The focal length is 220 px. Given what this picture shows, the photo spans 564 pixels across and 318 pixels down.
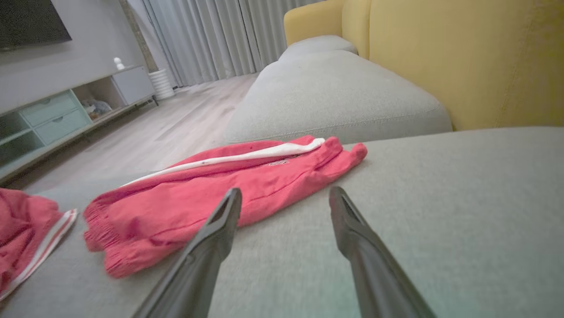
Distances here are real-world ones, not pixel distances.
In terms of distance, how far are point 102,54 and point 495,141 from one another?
11.029ft

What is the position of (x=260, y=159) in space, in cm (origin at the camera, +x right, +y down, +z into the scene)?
(-2.9, -2.3, 29.1)

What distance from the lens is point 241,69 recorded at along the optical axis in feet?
11.094

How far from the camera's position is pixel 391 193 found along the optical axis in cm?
21.1

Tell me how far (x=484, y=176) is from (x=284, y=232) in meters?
0.205

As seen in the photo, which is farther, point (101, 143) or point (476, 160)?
point (101, 143)

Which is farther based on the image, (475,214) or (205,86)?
(205,86)

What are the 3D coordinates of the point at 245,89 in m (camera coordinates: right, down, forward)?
(-0.425, -1.001, 2.492)

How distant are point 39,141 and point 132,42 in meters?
1.948

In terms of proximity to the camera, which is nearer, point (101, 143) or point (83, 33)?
point (101, 143)

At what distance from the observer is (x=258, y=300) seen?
149mm

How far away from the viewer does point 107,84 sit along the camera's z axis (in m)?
2.142

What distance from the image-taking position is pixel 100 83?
2137mm

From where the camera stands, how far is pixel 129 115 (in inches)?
103.28

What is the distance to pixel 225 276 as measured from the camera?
0.169m

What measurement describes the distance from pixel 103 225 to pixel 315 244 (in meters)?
0.196

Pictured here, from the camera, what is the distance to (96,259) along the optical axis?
0.212m

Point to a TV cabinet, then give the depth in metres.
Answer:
(65,110), 1.685 metres
